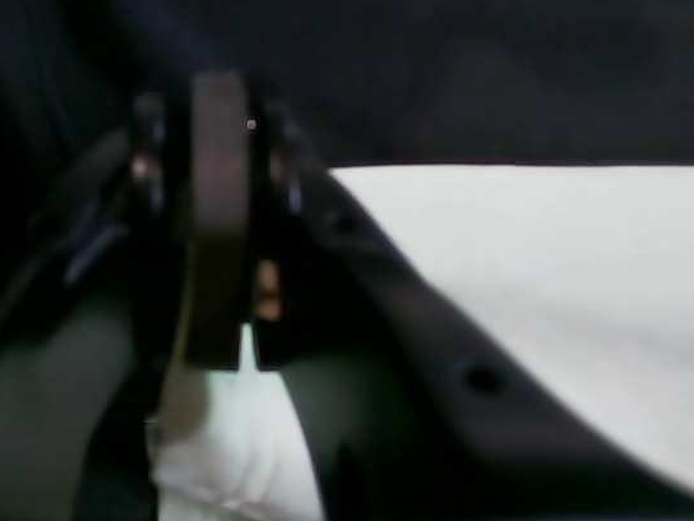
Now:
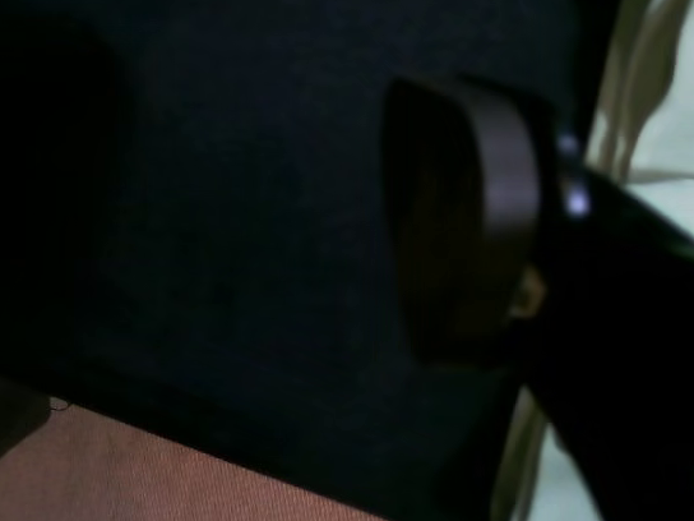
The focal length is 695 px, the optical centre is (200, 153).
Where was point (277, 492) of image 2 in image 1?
out of view
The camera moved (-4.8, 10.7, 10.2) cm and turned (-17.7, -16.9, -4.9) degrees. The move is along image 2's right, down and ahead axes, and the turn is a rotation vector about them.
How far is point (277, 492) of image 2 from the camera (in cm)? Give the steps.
In image 1: out of view, so can't triangulate
Estimated depth ≈ 101.5 cm
